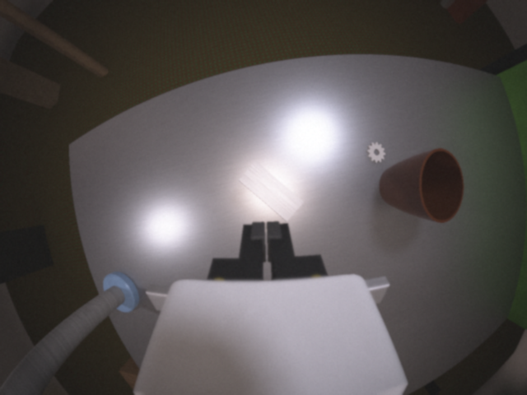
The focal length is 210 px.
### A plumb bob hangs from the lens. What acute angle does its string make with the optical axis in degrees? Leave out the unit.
3

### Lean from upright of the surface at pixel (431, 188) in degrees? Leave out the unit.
6

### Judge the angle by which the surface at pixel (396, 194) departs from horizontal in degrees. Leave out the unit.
84

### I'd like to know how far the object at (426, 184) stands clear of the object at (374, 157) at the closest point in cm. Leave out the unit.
1.6

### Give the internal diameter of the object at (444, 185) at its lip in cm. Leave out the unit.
8.8

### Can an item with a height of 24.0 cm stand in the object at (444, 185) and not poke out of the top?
No

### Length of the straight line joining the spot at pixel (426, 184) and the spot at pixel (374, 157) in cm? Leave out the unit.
10.3

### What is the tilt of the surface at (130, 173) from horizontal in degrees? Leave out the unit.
0

